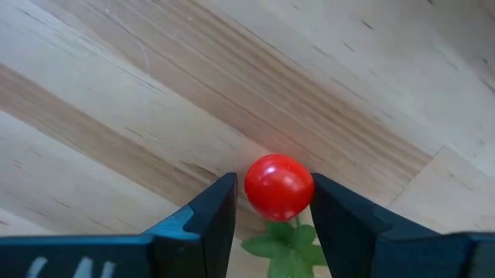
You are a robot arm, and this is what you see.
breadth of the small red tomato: 2.5 cm
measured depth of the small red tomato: 9.0 cm
